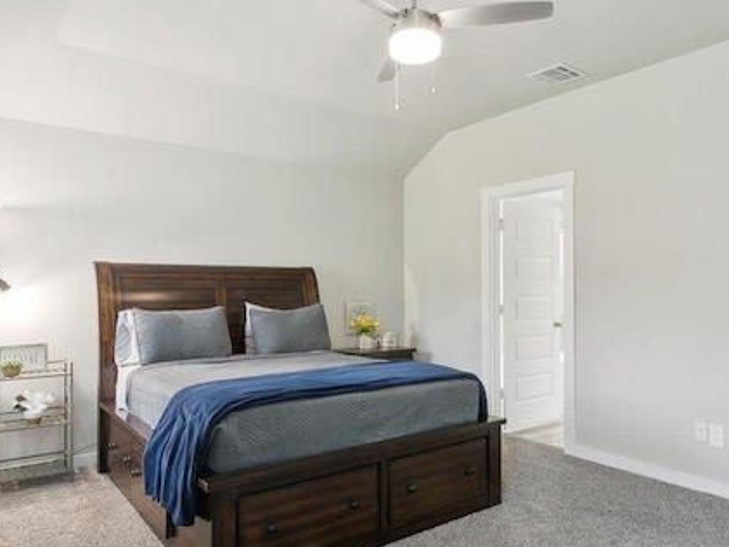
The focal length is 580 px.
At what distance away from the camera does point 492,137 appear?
4852 millimetres

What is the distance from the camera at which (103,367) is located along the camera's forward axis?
4.30 meters

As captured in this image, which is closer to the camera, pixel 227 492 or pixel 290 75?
pixel 227 492

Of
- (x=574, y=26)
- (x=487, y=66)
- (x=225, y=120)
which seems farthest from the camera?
(x=225, y=120)

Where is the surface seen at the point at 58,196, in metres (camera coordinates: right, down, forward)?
(-2.09, -0.53, 4.34)

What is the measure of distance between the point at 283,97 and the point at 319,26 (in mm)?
1194

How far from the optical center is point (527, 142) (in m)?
4.52

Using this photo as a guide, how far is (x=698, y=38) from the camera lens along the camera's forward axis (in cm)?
319

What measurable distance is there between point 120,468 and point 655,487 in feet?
10.8

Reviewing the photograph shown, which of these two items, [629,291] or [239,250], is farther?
[239,250]

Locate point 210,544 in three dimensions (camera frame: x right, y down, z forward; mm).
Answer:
(-603, 1080, 2390)

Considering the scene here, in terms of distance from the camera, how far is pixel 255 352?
458 centimetres

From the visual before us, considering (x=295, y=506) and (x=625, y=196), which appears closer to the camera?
(x=295, y=506)

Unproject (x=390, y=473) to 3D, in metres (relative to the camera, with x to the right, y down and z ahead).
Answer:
(0.13, 0.99, 2.87)

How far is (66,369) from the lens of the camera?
4.15 meters

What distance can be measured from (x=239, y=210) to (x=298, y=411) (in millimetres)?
2739

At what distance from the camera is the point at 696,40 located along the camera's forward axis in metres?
3.21

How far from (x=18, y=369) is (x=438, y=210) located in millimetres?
3470

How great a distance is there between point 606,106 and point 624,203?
2.28 feet

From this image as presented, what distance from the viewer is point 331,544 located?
8.75ft

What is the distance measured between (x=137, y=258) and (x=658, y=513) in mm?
3918

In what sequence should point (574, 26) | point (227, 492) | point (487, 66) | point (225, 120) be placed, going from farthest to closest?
point (225, 120) → point (487, 66) → point (574, 26) → point (227, 492)

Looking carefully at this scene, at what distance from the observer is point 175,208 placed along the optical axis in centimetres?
477
